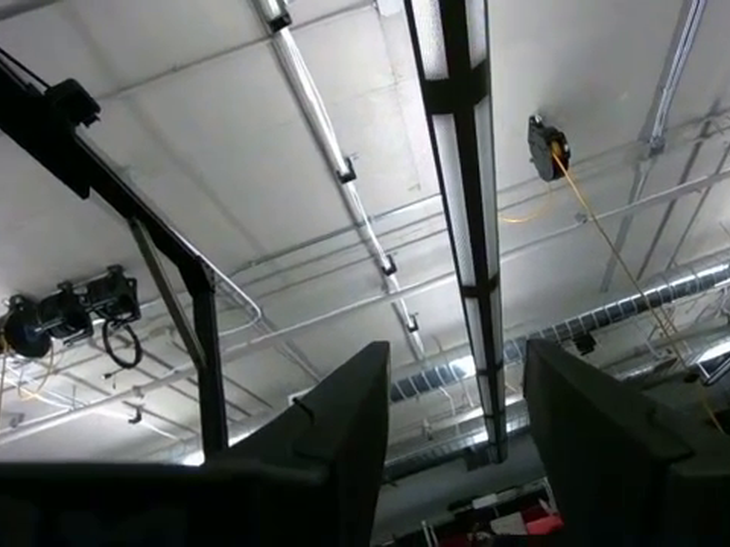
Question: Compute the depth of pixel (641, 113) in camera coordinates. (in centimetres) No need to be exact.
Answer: 280 cm

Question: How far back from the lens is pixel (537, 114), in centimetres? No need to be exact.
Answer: 265 cm

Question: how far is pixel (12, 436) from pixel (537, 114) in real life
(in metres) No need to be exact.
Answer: 4.20 m

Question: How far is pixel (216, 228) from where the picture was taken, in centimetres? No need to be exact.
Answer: 289 cm

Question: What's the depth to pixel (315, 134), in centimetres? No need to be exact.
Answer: 250 cm

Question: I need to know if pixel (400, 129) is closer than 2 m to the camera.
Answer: no

